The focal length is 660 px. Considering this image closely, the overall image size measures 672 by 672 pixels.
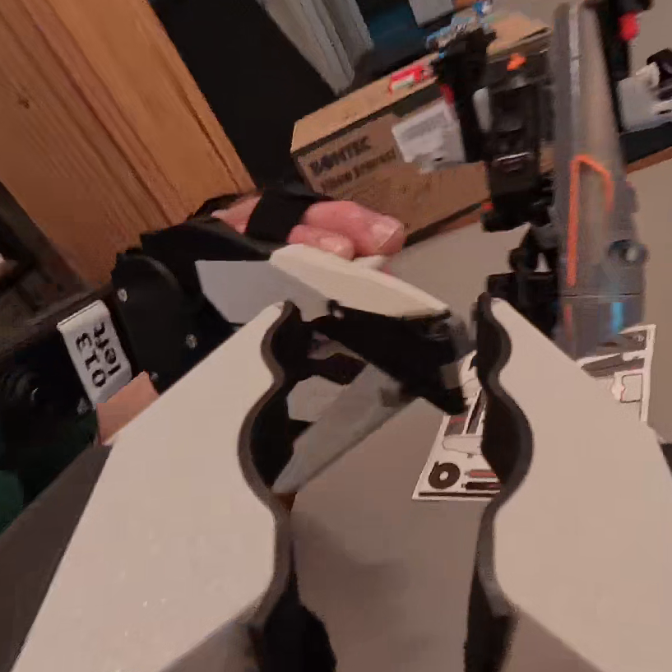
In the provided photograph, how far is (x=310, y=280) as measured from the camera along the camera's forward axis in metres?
0.23

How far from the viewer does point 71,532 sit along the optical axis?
0.08m

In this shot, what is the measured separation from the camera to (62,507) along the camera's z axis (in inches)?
3.30

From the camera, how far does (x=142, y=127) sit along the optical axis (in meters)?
0.68

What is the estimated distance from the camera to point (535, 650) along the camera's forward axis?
0.07 meters

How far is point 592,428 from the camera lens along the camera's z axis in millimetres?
92

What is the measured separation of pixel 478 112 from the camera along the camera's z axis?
0.22m
